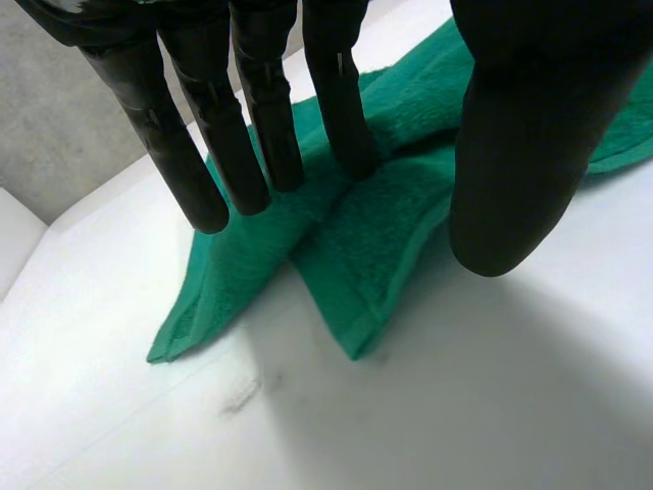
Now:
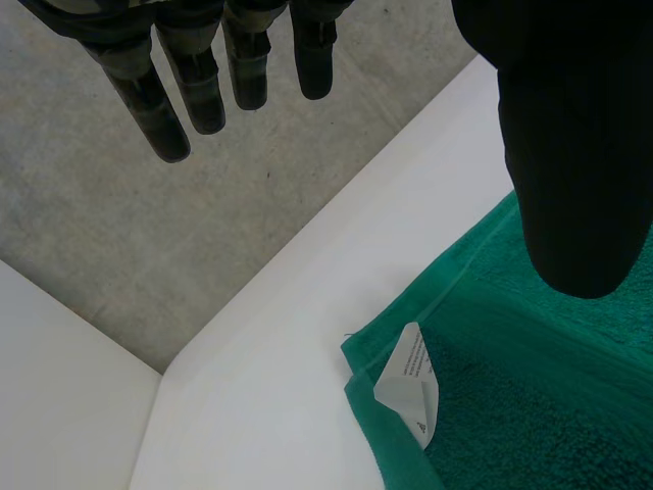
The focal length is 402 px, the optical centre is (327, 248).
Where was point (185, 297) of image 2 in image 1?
[83, 148]
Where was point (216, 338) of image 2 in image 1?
[113, 193]
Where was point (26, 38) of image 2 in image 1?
out of view
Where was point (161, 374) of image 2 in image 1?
[48, 225]
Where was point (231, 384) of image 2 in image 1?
[119, 228]
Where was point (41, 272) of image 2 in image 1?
out of view
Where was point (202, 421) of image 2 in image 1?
[83, 258]
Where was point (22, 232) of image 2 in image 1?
out of view
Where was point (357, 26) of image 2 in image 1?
out of view
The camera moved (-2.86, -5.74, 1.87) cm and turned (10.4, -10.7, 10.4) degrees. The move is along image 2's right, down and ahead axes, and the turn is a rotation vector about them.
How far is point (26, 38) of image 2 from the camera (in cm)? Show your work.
Same point in image 1: out of view, so can't triangulate
Depth ≈ 51.8 cm
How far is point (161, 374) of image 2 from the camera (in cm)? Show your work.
Same point in image 1: (48, 225)
Lens distortion: small
Corrected for the turn = (48, 225) rotated by (-10.4, 10.7, -10.4) degrees = (151, 337)
Shift in y = 337 - 374 = -37 px
Pixels from centre = 337 - 248 = 89 px
Depth = (focal length · move down - pixels from centre · move ahead) / shift = (402 · (-5.74) - 89 · 1.87) / (-37) = (-2307.48 - 166.43) / (-37) = -2473.91 / (-37) = 66.9 cm
